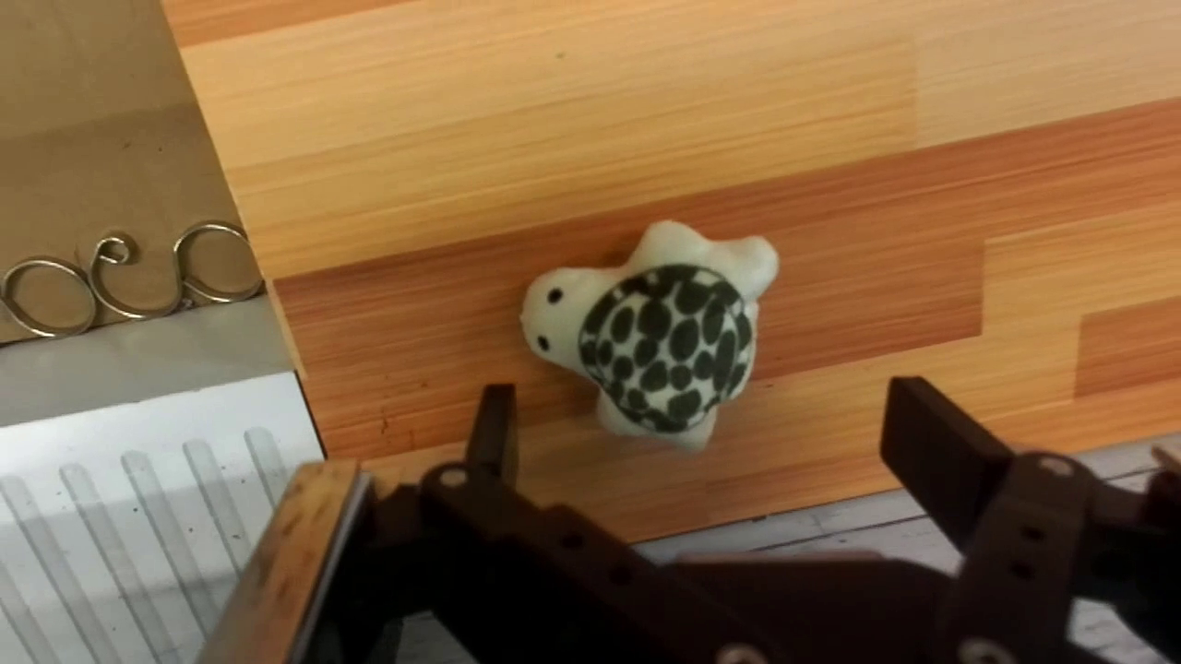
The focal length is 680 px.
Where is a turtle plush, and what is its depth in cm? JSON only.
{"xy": [646, 324], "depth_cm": 16.8}
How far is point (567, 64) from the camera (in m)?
0.18
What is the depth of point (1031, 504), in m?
0.10
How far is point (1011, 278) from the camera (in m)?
0.21
